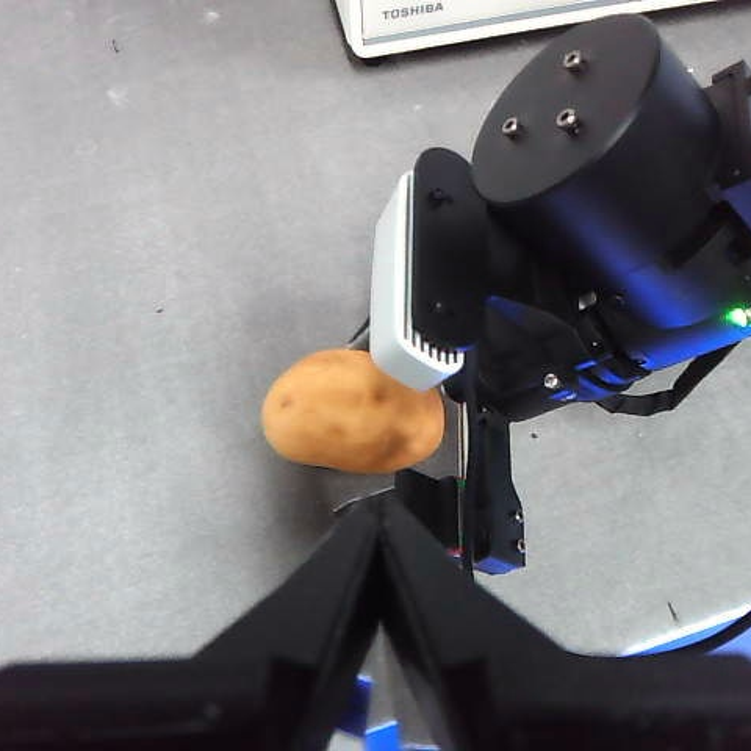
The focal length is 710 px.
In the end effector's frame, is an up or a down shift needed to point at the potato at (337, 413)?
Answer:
down
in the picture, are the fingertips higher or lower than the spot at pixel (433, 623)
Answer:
higher
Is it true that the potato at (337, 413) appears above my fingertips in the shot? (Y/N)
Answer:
Y
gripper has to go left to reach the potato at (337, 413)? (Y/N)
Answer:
Y
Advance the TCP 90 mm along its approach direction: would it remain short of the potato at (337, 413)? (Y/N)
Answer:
Y
